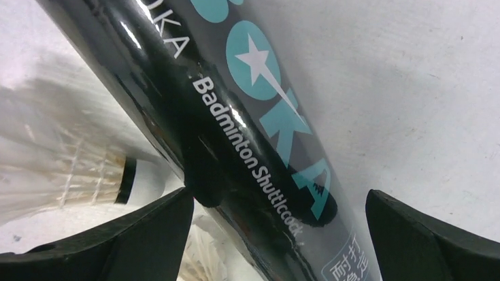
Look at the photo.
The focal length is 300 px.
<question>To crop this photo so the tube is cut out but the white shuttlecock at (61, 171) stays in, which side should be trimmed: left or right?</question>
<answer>right</answer>
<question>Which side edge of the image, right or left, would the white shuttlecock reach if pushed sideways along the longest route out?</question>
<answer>right</answer>
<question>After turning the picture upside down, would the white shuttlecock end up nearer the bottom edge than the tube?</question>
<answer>no</answer>
